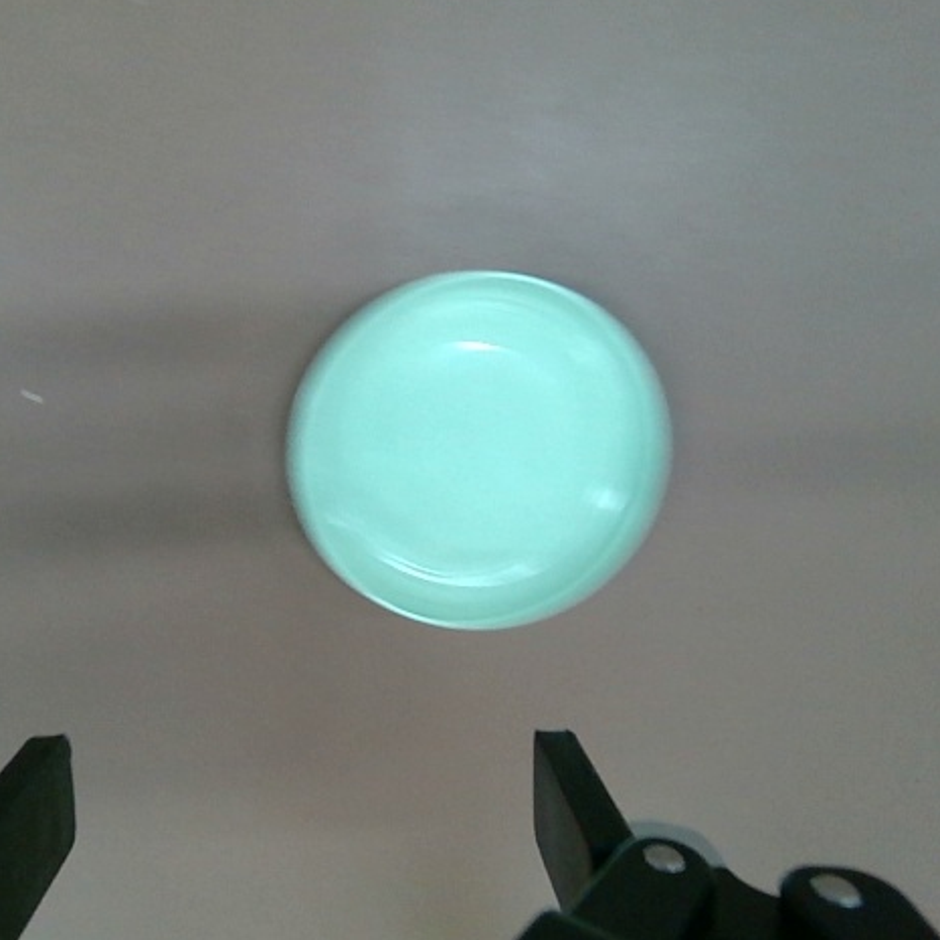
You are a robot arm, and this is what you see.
breadth of the mint green plate (inches): 8.0
